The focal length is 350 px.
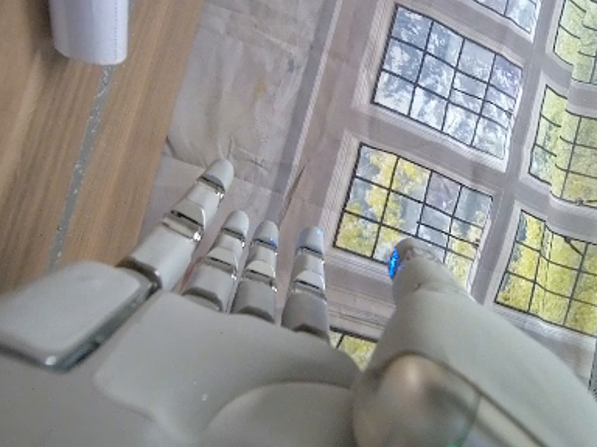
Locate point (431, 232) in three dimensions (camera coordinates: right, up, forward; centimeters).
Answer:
(22.3, -1.4, 60.1)

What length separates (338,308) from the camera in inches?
21.81

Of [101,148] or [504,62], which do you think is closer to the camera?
[101,148]

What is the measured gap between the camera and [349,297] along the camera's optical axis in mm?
559

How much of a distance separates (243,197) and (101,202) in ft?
0.783

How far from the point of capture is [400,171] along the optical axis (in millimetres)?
586

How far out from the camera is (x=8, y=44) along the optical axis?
147 millimetres

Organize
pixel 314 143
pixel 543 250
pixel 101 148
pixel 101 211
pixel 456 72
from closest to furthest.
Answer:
pixel 101 148 → pixel 101 211 → pixel 314 143 → pixel 456 72 → pixel 543 250

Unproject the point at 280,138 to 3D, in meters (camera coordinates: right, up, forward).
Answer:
(-0.030, 0.122, 0.543)

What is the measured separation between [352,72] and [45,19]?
47.5 centimetres

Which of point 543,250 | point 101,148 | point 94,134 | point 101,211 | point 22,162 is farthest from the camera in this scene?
point 543,250

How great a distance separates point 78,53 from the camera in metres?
0.168

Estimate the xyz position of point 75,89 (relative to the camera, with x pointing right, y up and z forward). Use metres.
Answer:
(-0.143, 0.079, 0.214)

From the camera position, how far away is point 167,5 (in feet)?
1.180

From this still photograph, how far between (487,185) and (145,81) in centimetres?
57.3

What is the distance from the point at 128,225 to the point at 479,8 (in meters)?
0.675

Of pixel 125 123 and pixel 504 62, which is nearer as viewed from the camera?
pixel 125 123

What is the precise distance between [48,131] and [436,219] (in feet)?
1.833

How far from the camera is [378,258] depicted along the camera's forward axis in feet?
1.878

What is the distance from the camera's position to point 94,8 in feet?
0.524

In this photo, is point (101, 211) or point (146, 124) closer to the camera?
point (101, 211)

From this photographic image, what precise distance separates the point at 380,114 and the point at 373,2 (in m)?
0.172

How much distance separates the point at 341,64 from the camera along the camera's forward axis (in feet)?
1.869
